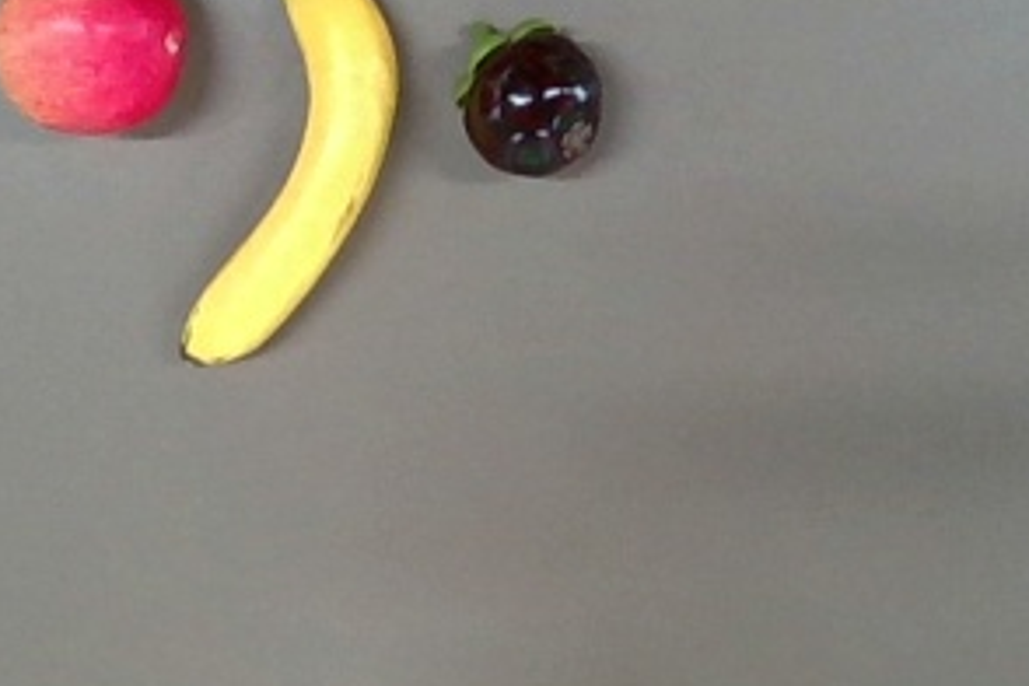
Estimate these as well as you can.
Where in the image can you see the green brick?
There isn't a green brick in this view.
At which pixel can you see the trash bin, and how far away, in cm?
I'd need a view that shows the trash bin, and this one doesn't.
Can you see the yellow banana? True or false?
True
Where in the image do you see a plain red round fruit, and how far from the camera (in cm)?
(89,43), 54.1 cm
